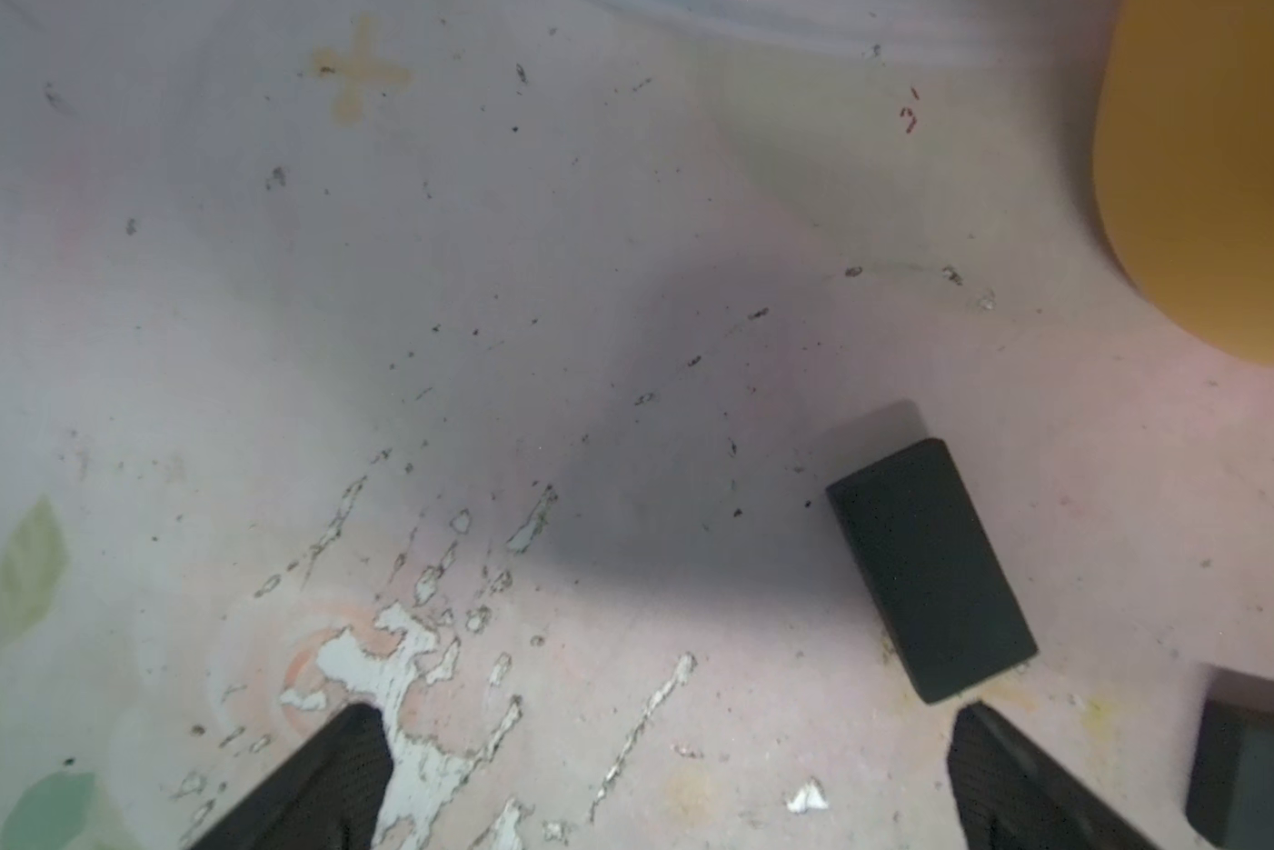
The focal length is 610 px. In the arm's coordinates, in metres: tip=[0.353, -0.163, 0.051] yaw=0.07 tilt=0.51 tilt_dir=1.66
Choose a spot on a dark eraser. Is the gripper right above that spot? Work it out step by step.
Dark eraser: at (918, 540)
Going straight down, the gripper lands at: (678, 602)
Gap right in the image ~ 0.049 m
Gap up in the image ~ 0.016 m
Image right, in the arm's axes = (cos(yaw), sin(yaw)) = (cos(0.07), sin(0.07)) = (0.998, 0.070)
Image up, in the arm's axes = (-sin(yaw), cos(yaw)) = (-0.070, 0.998)
Move = gap right * image right + gap up * image up = 0.049 * (0.998, 0.070) + 0.016 * (-0.070, 0.998) = (0.048, 0.019) m
Goal = tip + move = (0.353, -0.163) + (0.048, 0.019) = (0.401, -0.144) m
Distance to move = sqrt(0.048**2 + 0.019**2) = 0.052 m
Lined up (within 0.02 m)? 0.052 >= 0.02, so no
